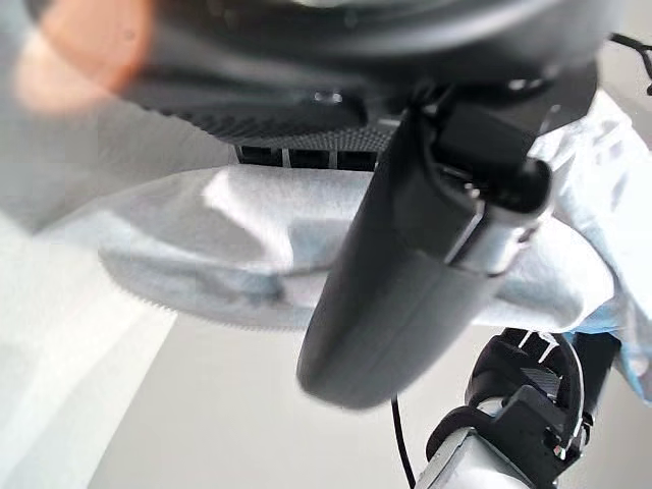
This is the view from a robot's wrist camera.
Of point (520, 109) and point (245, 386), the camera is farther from point (245, 386).
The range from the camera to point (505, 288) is 131 millimeters.
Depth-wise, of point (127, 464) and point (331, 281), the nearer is point (331, 281).
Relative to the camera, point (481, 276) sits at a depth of 66 millimeters.
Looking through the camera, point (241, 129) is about 71 millimeters away.
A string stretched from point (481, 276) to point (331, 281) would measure 39 millimeters.
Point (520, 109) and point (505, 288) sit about 96 millimeters from each other.
